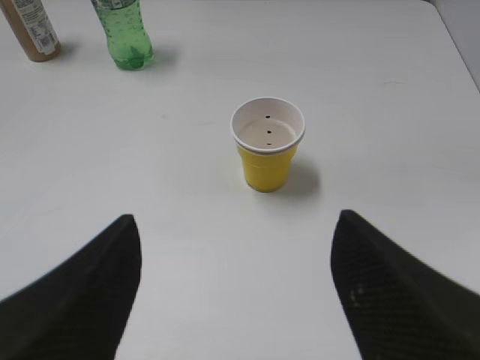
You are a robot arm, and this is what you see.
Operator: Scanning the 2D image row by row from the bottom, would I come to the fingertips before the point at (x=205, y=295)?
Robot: no
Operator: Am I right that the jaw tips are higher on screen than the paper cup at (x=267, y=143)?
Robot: no
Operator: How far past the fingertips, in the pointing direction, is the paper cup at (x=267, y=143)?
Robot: 258 millimetres
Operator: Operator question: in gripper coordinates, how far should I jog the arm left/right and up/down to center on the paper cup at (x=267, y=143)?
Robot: 35 millimetres right, then 63 millimetres down
